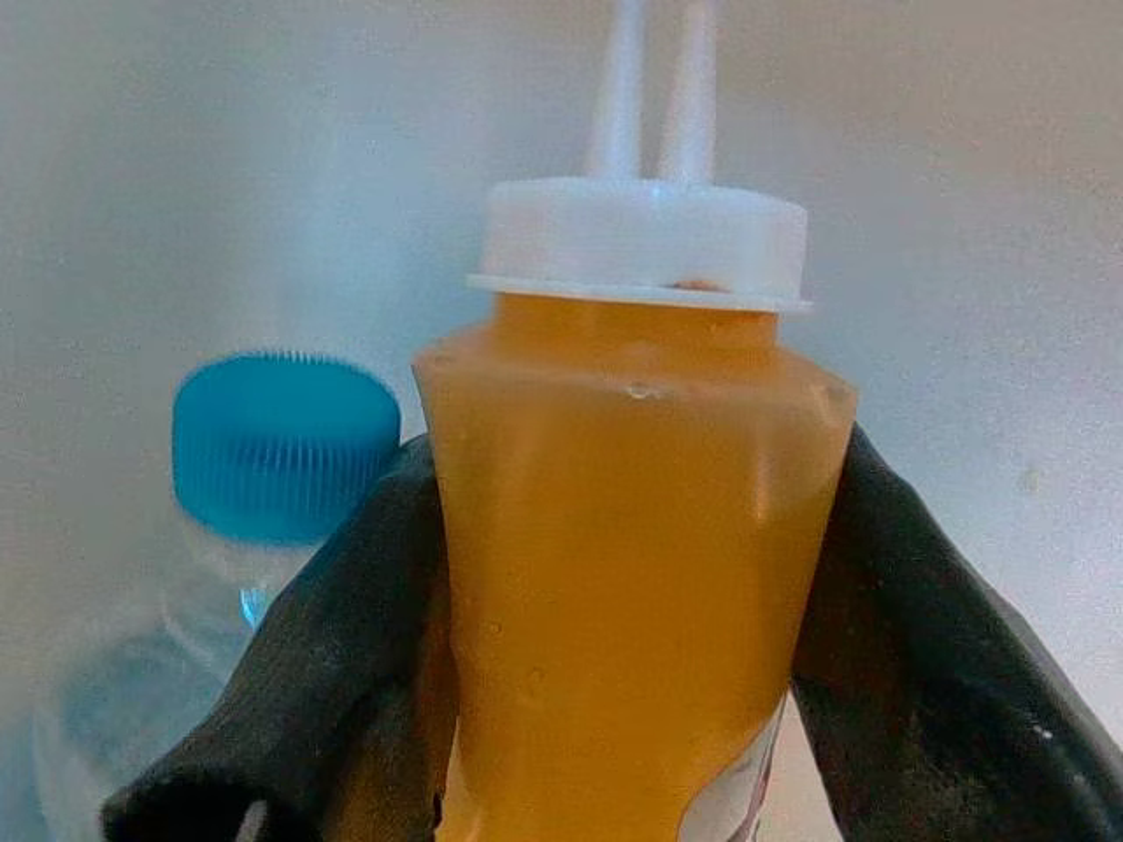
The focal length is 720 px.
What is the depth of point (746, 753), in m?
0.074
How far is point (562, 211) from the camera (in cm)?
6.5
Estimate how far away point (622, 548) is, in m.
0.063
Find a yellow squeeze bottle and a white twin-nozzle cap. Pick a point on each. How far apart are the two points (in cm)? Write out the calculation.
Yellow squeeze bottle: pixel (637, 451), depth ≈ 6.0 cm
White twin-nozzle cap: pixel (609, 235), depth ≈ 6.3 cm
Gap across the image ≈ 1.9 cm
Depth gap = 6.3 − 6.0 = 0.3 cm
Distance = √(gap across the image² + depth gap²) = √(1.9² + 0.3²) = 1.9 cm
